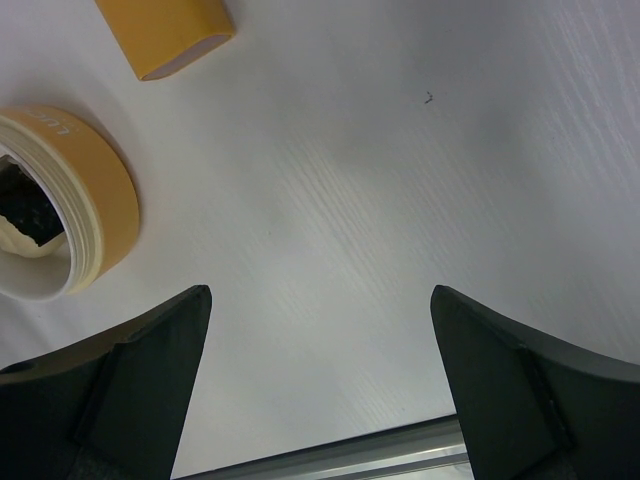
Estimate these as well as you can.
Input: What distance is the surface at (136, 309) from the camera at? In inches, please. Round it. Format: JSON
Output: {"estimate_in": 12}
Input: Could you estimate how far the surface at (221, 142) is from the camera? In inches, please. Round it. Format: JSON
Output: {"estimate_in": 9}
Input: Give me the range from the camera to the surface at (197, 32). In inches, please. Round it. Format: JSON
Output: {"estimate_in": 7}
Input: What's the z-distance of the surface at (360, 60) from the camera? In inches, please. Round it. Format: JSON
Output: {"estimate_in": 7}
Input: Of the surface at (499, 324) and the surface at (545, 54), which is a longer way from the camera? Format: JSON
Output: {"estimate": "surface at (545, 54)"}
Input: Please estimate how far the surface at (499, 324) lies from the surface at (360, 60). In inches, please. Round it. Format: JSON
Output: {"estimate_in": 5}
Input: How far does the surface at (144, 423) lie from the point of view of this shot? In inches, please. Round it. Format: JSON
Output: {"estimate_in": 4}
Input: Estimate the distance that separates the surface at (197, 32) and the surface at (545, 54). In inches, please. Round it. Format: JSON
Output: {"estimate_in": 6}
